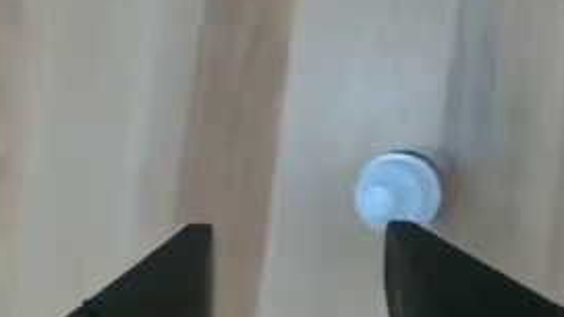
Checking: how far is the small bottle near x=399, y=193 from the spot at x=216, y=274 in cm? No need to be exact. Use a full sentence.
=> Measured point to point, the small bottle near x=399, y=193 and the spot at x=216, y=274 are 7 centimetres apart.
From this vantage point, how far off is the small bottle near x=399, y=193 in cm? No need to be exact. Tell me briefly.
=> The depth of the small bottle near x=399, y=193 is 16 centimetres.
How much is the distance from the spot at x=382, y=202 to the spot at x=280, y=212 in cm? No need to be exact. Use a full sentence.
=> The segment joining the spot at x=382, y=202 and the spot at x=280, y=212 has a length of 4 centimetres.
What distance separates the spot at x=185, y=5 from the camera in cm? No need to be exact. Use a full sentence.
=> Judging by eye, the spot at x=185, y=5 is 20 centimetres from the camera.
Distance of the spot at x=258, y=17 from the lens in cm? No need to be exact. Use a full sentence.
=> The distance from the camera to the spot at x=258, y=17 is 19 centimetres.
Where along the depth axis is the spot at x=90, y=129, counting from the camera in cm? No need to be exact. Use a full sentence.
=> The camera sees the spot at x=90, y=129 at a depth of 21 centimetres.
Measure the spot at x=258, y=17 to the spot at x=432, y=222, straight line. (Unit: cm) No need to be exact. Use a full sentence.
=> The actual distance between the spot at x=258, y=17 and the spot at x=432, y=222 is close to 8 centimetres.
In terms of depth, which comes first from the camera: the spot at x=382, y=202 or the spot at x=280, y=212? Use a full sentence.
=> Comparing the spot at x=382, y=202 with the spot at x=280, y=212, the nearer to the camera is the spot at x=382, y=202.
